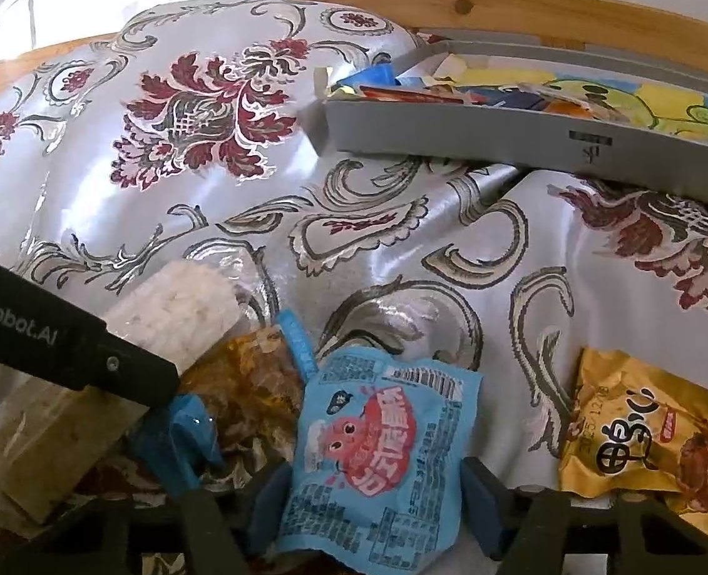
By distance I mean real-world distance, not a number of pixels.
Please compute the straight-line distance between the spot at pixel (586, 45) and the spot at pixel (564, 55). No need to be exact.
27 mm
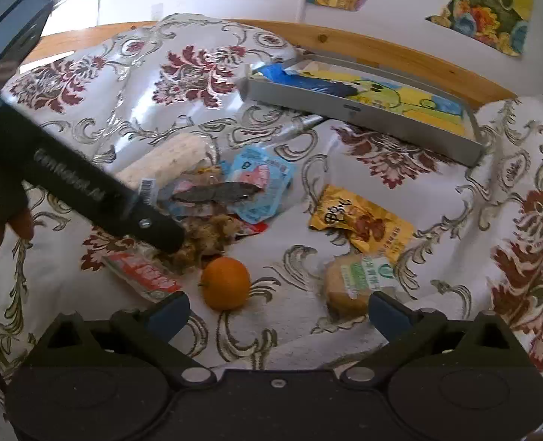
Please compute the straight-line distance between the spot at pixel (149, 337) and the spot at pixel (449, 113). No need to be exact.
576 mm
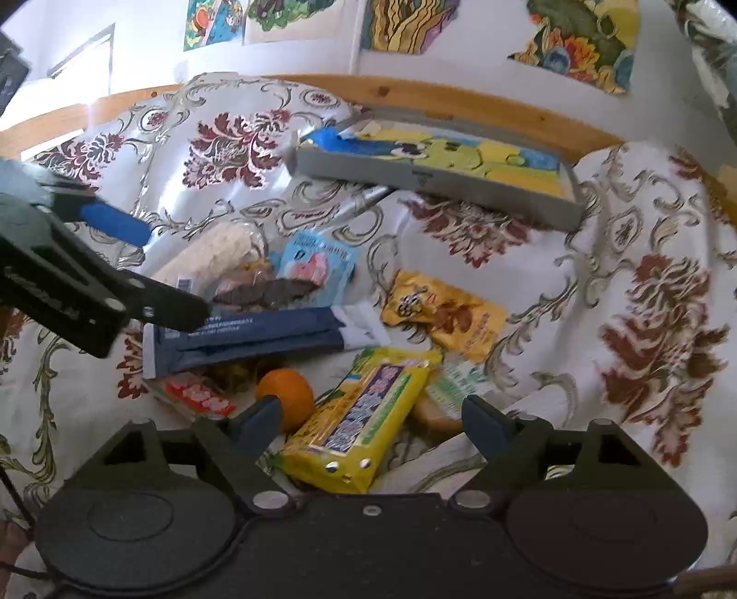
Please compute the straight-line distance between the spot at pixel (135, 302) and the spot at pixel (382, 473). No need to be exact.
134 mm
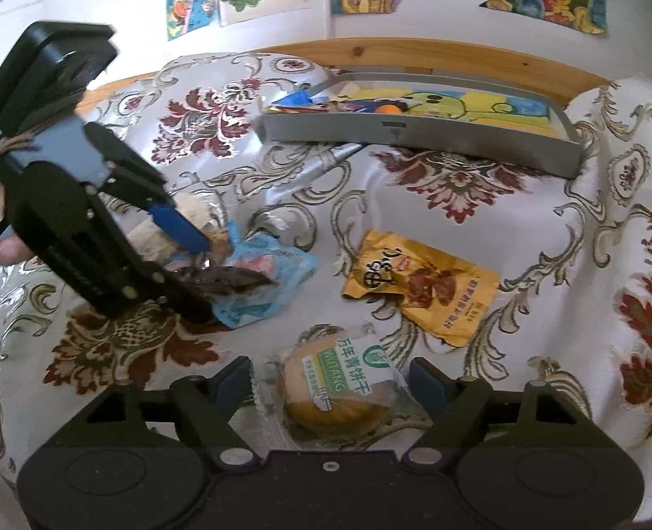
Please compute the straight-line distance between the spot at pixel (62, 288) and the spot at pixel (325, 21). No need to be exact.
653 mm
